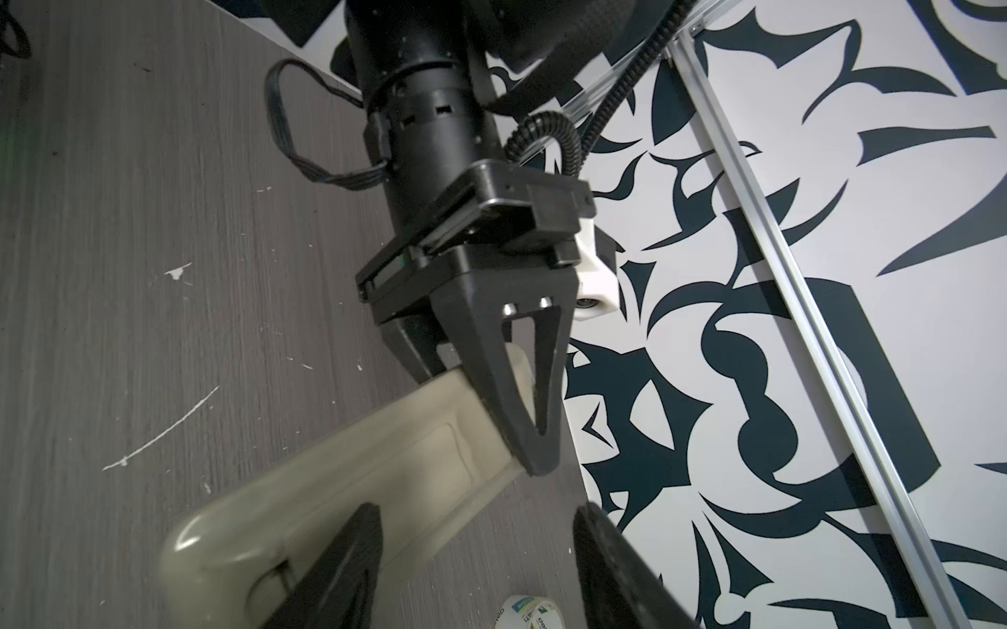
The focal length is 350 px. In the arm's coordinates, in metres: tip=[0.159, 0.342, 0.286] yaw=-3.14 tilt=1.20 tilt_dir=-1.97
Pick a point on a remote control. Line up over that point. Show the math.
Remote control: pixel (382, 478)
Going straight down, the gripper lands at: (422, 524)
Error right in the image ≈ -0.015 m
Error up in the image ≈ 0.011 m
Image right, in the arm's axes = (cos(yaw), sin(yaw)) = (cos(-3.14), sin(-3.14)) = (-1.000, -0.002)
Image up, in the arm's axes = (-sin(yaw), cos(yaw)) = (0.002, -1.000)
Move = error right × image right + error up × image up = -0.015 × (-1.000, -0.002) + 0.011 × (0.002, -1.000) = (0.015, -0.011) m
Target = tip + move = (0.159, 0.342) + (0.015, -0.011) = (0.174, 0.331) m
Length of the move = √(0.015² + (-0.011)²) = 0.019 m
Lined up before moving (within 0.02 m)? 0.019 < 0.02, so yes
